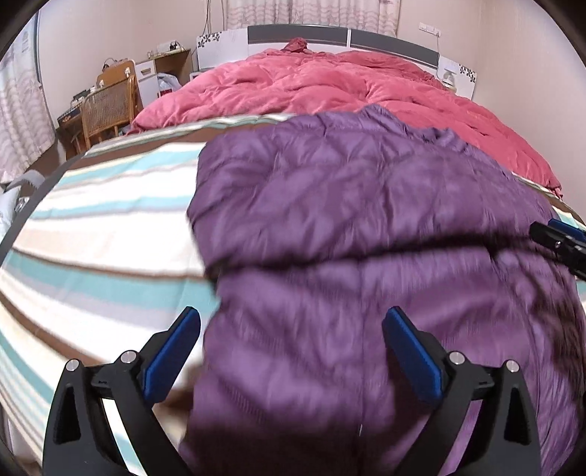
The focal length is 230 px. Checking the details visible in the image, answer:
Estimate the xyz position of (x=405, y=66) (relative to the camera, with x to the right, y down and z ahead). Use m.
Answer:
(0.923, -1.413, 1.337)

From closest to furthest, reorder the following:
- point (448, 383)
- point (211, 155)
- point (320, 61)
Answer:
point (448, 383) < point (211, 155) < point (320, 61)

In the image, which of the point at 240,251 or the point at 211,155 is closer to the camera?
the point at 240,251

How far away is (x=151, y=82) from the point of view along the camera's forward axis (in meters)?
1.322

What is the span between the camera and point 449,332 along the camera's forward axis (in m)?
0.118

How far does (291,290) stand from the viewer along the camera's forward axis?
0.150 meters

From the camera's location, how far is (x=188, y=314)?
0.099m

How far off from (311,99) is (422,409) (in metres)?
0.603

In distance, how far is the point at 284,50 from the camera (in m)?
1.380

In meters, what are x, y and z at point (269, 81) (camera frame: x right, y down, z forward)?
(-0.079, -0.544, 0.669)

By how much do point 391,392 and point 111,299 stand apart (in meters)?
0.218

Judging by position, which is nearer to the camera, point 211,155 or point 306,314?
point 306,314

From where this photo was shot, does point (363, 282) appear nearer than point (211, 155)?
Yes

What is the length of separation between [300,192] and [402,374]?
140mm

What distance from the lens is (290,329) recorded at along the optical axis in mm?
133

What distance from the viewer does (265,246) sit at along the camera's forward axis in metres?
0.150

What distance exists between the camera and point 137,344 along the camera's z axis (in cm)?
12.8

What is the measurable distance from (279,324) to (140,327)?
107 mm

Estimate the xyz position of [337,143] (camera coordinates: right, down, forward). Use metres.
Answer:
(0.043, -0.092, 0.210)

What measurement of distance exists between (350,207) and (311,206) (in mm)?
27

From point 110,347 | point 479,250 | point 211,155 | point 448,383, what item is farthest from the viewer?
point 211,155

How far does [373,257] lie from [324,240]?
0.133 ft

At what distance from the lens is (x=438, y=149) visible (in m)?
0.191
